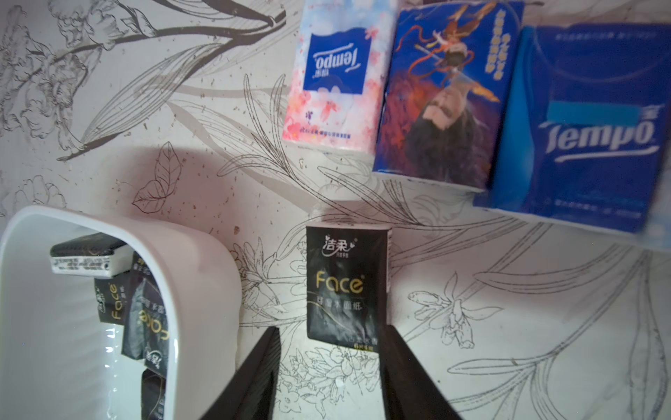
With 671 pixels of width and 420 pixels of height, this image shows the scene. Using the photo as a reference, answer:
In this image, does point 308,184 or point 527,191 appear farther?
point 308,184

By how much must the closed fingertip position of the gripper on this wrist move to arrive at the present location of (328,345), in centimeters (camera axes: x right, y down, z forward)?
(-0.2, 3.6, 6.1)

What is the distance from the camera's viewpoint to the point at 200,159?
0.610 feet

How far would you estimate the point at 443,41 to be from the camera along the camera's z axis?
104 mm

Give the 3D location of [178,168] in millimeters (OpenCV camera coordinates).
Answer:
(-125, -29, 193)

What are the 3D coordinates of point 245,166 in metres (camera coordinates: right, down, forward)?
(-0.062, -0.027, 0.173)

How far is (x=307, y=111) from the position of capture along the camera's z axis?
0.414 feet

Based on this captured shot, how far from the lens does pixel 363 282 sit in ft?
0.41

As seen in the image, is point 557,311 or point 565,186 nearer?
point 565,186

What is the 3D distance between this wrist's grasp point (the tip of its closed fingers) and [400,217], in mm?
74

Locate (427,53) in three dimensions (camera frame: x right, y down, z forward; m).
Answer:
(0.044, -0.064, 0.107)

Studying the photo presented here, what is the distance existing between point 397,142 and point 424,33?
46 mm

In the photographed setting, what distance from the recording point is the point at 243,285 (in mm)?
176

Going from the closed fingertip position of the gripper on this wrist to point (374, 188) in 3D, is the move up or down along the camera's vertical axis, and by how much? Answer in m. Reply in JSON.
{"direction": "up", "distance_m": 0.061}

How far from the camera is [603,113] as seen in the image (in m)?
0.09

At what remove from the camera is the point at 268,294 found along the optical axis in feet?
0.56

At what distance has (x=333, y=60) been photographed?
12.1 centimetres

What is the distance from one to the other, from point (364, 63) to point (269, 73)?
0.08 meters

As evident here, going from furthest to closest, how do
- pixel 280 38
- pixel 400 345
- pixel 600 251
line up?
pixel 280 38 → pixel 600 251 → pixel 400 345

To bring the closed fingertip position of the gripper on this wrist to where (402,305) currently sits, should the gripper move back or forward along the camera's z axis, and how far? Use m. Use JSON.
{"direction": "forward", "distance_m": 0.045}

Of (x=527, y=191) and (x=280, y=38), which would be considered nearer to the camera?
(x=527, y=191)

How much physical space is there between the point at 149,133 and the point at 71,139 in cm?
10.9

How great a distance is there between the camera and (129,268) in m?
0.15

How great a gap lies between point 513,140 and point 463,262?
0.06m

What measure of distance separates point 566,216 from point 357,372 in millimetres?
135

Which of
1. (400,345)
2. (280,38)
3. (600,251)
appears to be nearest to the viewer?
(400,345)

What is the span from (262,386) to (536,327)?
0.14 meters
